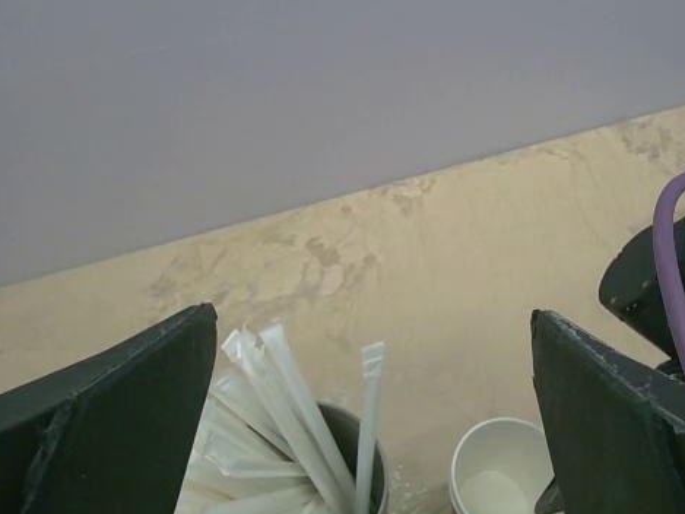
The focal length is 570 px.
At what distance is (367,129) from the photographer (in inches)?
25.40

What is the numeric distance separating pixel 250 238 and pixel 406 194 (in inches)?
7.82

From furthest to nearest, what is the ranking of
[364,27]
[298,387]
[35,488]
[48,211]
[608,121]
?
1. [608,121]
2. [48,211]
3. [364,27]
4. [298,387]
5. [35,488]

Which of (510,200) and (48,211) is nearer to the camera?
(48,211)

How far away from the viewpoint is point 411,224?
68.3 cm

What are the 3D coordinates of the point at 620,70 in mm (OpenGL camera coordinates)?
(368, 247, -708)

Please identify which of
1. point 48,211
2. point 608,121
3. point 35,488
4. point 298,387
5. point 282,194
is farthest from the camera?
point 608,121

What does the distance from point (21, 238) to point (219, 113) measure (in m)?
0.242

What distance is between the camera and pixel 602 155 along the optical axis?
0.747 m

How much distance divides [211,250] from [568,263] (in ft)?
1.353

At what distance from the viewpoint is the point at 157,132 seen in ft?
1.846

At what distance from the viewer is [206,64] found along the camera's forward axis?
0.525 meters

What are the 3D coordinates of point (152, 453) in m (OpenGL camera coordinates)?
(-0.036, -0.038, -0.115)

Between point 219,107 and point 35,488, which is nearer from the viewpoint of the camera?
point 35,488

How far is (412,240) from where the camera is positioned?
66.8 centimetres

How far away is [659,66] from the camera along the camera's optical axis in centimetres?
72.6

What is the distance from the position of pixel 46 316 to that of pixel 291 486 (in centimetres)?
36.8

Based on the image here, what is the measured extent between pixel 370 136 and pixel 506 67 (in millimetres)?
179

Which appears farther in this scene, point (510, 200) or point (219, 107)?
point (510, 200)

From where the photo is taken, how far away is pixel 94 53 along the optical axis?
1.598 feet

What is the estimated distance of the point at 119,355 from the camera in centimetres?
11.1

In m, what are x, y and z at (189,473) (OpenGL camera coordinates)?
(-0.074, -0.106, -0.293)

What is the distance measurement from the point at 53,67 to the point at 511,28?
0.450 m
